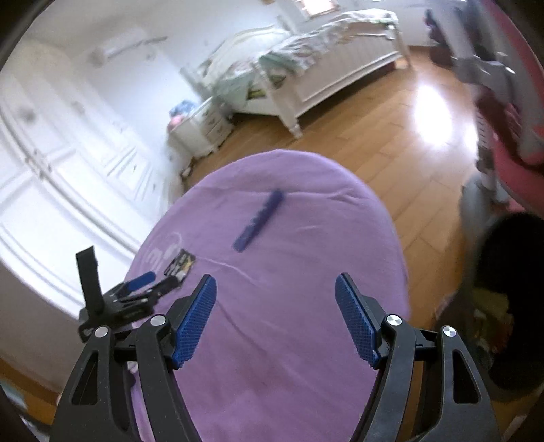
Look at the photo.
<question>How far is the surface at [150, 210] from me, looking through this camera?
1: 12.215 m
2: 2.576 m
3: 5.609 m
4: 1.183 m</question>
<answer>4</answer>
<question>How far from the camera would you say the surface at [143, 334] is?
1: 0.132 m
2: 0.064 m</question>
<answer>2</answer>
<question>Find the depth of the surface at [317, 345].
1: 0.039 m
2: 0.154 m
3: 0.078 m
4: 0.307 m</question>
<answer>2</answer>
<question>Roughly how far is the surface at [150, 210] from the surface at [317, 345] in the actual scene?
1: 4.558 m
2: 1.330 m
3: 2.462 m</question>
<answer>2</answer>
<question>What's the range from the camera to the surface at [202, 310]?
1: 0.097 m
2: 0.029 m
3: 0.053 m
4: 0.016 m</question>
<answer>1</answer>
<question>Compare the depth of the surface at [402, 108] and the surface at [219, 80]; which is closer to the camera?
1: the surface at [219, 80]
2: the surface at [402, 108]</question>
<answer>2</answer>
